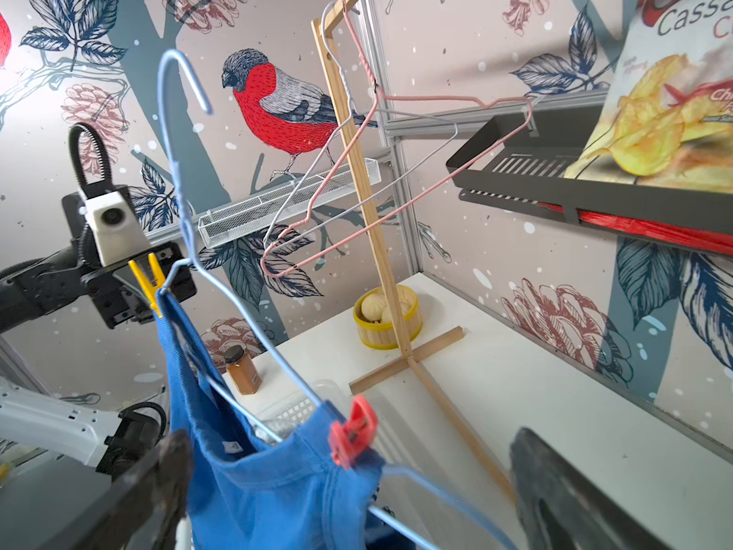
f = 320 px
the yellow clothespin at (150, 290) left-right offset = 20.7 centimetres left
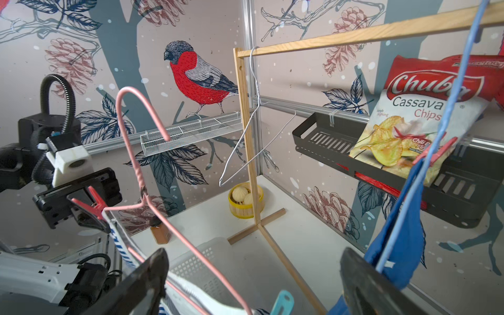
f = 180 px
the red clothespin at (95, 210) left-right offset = 24.5 centimetres left
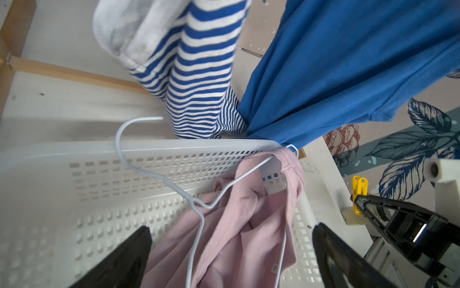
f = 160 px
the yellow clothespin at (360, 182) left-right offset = 21.6 centimetres right
